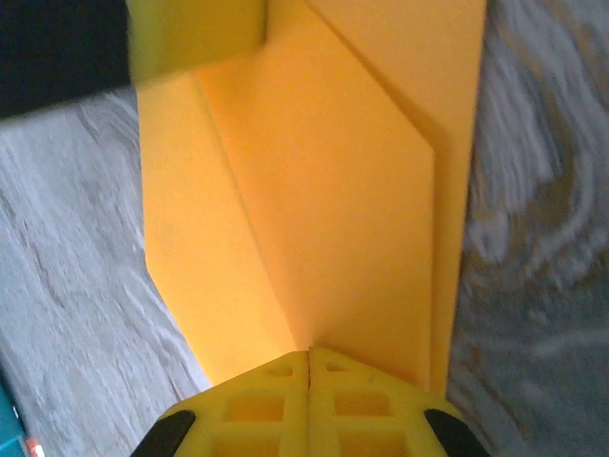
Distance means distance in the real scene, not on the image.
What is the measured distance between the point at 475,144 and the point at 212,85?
0.07m

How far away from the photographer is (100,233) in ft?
0.47

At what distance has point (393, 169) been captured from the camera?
7.3cm

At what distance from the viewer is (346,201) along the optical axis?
0.262 ft

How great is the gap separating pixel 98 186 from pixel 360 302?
0.355 feet

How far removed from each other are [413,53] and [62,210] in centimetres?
15.2

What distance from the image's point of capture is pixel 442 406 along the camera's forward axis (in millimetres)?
64

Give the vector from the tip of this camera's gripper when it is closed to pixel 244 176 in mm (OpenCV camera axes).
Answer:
(-17, -49, 2)

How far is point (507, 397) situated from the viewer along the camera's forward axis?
0.07 metres

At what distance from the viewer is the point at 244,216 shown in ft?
0.32

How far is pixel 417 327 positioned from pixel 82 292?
0.15 m

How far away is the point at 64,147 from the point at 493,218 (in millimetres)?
153

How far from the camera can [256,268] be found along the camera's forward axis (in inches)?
3.94

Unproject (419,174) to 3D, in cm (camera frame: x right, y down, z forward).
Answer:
(2.1, -1.0, 7.0)

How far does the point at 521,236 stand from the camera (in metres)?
0.07

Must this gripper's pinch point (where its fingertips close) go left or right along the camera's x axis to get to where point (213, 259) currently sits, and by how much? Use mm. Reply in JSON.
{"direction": "left", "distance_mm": 28}

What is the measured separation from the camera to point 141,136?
11.6 centimetres

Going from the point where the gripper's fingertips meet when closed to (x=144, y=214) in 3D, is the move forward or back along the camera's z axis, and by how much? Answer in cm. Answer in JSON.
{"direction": "forward", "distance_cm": 3.1}

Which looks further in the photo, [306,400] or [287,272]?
[287,272]

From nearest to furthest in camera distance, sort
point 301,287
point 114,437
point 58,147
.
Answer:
1. point 301,287
2. point 58,147
3. point 114,437

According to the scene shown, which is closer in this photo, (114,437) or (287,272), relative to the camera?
(287,272)

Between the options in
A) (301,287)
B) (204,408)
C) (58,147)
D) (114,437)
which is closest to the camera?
(204,408)

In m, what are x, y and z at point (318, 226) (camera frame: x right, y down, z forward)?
(0.003, -0.001, 0.085)

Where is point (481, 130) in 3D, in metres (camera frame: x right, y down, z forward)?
(0.031, -0.017, 0.065)

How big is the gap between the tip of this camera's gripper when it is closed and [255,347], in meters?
0.02

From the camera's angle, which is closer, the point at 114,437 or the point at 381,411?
the point at 381,411

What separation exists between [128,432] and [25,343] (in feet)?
0.32
